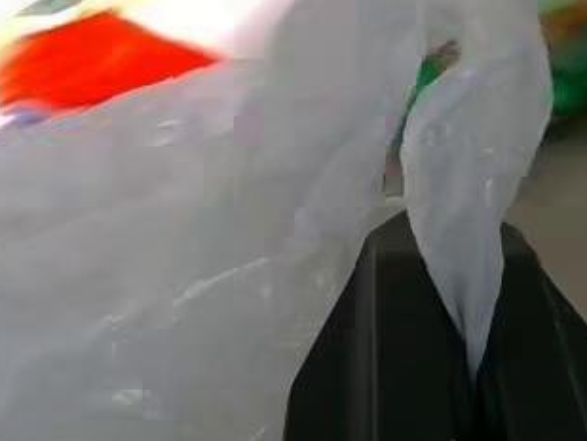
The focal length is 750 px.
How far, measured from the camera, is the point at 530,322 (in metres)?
0.07

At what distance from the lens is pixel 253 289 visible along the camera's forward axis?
111 millimetres

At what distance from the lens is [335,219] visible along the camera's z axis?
0.11 metres

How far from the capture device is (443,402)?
0.201 ft

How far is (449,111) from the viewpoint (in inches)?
3.36

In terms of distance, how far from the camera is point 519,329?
0.07 meters

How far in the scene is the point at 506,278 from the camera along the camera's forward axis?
0.07 m

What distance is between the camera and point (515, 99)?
0.290 feet

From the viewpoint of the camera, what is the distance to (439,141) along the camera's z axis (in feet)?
0.27
